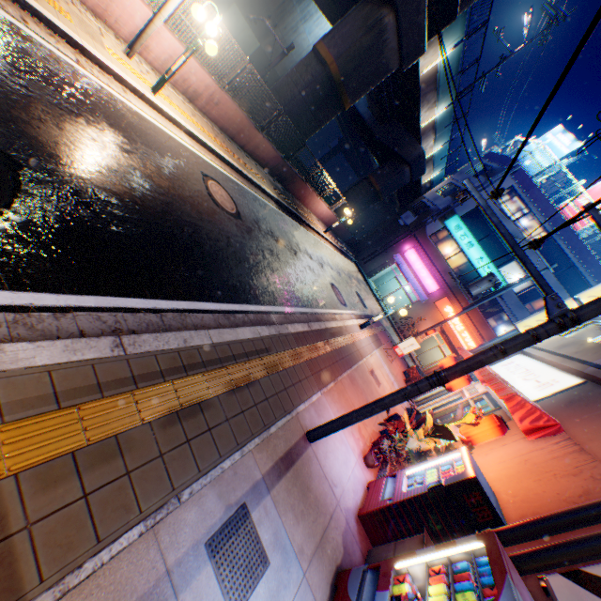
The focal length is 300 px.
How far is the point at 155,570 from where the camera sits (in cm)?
232

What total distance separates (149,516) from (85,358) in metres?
1.47

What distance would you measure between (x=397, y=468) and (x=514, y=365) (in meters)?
8.82

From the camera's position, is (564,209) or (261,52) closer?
(261,52)

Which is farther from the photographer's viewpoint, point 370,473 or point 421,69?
point 421,69

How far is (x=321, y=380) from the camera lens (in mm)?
6941

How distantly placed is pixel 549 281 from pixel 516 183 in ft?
28.5

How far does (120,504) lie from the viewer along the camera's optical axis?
2357mm

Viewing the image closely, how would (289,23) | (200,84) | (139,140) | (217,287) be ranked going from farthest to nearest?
(289,23), (200,84), (139,140), (217,287)

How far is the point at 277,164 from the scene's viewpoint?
47.6 ft

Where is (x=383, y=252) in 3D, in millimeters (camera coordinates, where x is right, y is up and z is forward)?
(8098, 4712, 29281)

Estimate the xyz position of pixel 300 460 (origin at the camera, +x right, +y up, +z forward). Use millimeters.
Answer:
(-7, -2468, 4633)

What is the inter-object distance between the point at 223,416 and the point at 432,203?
30602 mm

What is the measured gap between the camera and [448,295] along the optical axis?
27.3 m

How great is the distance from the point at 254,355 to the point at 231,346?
21.4 inches

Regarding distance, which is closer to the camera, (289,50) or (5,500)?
(5,500)

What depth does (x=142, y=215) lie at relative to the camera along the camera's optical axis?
16.1 feet

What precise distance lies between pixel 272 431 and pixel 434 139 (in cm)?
2718

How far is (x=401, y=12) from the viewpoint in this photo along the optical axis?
1218 cm

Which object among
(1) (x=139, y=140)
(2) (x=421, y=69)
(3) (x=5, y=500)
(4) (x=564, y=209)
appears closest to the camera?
(3) (x=5, y=500)

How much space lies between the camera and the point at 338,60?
42.5 feet

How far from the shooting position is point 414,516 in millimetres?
4777

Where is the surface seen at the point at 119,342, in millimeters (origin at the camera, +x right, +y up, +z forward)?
(-1865, -431, 3100)
